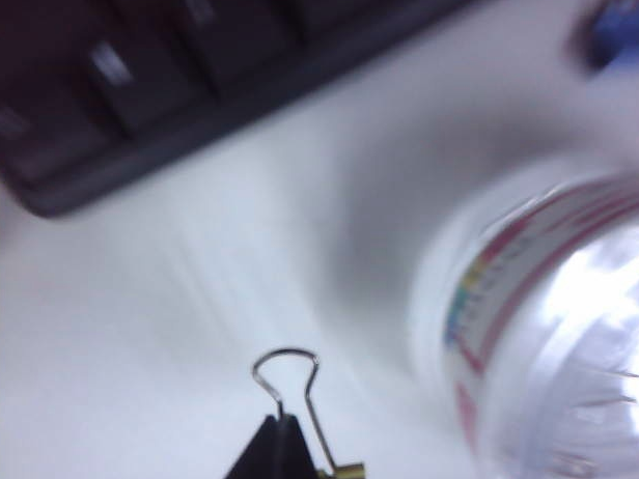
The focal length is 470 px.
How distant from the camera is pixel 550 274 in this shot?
3.84 inches

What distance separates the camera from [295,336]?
14.4 cm

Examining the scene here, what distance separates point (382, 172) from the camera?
134 millimetres

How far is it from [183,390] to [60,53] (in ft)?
0.326

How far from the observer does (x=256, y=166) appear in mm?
134

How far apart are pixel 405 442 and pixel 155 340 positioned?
0.085 metres

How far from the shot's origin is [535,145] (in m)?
0.132

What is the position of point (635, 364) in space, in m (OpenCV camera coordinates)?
(0.097, 0.039, 0.144)

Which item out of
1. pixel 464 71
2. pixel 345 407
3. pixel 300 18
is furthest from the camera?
pixel 345 407

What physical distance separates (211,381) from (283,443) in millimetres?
68

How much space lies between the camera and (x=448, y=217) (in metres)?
0.136

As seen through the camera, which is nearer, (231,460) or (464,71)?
(464,71)

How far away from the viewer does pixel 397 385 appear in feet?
0.482

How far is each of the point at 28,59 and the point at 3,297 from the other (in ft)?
0.242

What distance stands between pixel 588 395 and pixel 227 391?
0.370 feet

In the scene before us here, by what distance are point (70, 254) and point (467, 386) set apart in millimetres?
116

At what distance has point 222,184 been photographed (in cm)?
13.6

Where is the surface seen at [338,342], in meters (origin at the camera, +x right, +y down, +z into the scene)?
(0.006, 0.032, 0.144)

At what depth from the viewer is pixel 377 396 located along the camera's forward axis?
0.485 feet

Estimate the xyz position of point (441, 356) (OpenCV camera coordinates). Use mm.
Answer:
(37, 35, 141)

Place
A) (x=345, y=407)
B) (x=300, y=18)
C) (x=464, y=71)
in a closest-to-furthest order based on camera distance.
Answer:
(x=300, y=18)
(x=464, y=71)
(x=345, y=407)

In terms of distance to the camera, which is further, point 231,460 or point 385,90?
point 231,460
